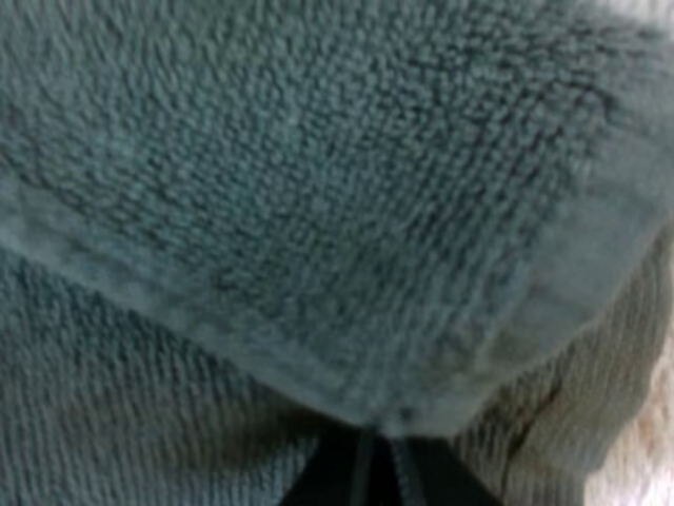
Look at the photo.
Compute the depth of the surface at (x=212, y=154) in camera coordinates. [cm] It's about 10 centimetres away.
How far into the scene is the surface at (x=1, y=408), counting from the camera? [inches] I'd say 4 inches.
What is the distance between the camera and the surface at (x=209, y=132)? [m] Its depth is about 0.10 metres.
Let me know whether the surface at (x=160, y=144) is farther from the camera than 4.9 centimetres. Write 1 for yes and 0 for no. 1
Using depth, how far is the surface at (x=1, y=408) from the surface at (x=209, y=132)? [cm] Straight line: 6 centimetres.
